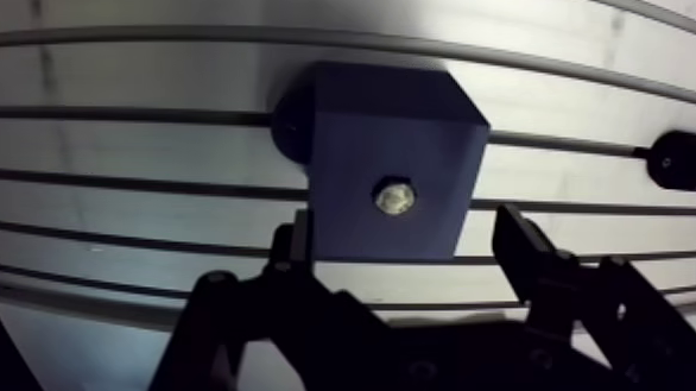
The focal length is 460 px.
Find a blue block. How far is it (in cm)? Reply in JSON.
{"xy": [390, 147], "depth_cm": 18.9}
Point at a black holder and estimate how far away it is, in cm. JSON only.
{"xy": [691, 162], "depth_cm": 25.5}
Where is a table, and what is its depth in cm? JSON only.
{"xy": [122, 75], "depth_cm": 23.9}
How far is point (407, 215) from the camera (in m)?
0.21
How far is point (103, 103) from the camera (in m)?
0.25
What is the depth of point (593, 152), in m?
0.27
